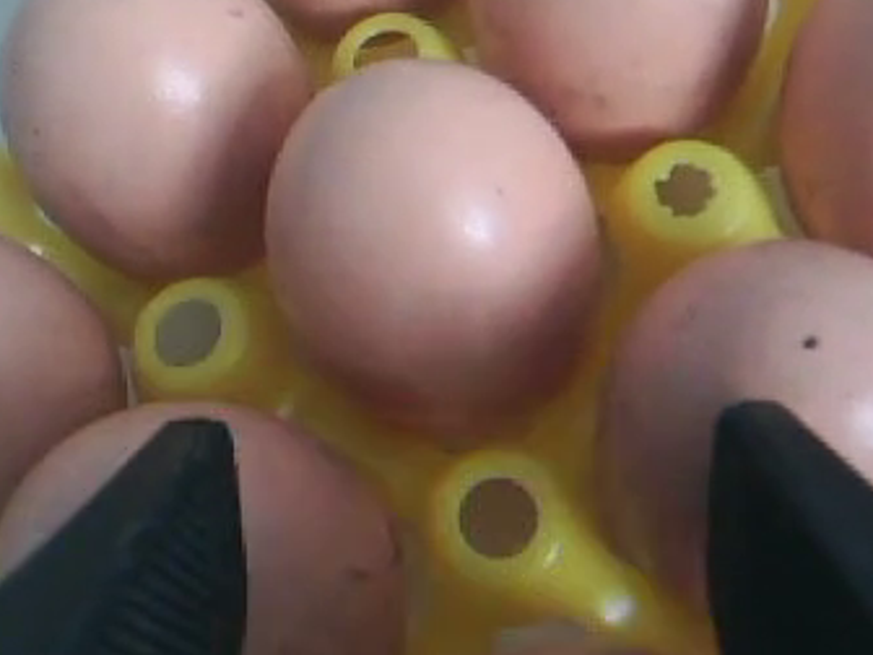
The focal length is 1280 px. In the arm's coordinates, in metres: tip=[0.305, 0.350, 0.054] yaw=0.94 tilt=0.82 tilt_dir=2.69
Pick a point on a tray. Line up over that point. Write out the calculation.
Tray: at (682, 193)
Spot straight below the gripper: (507, 549)
Error right in the picture ≈ 0.023 m
Error up in the picture ≈ 0.044 m
Picture right, in the arm's axes = (cos(yaw), sin(yaw)) = (cos(0.94), sin(0.94)) = (0.590, 0.808)
Picture up, in the arm's axes = (-sin(yaw), cos(yaw)) = (-0.808, 0.590)
Move = error right × picture right + error up × picture up = 0.023 × (0.590, 0.808) + 0.044 × (-0.808, 0.590) = (-0.022, 0.045) m
New position = tip + move = (0.305, 0.350) + (-0.022, 0.045) = (0.283, 0.395) m
Length of the move = √((-0.022)² + 0.045²) = 0.050 m
Lined up to begin with (within 0.02 m)? 0.050 ≥ 0.02, so no
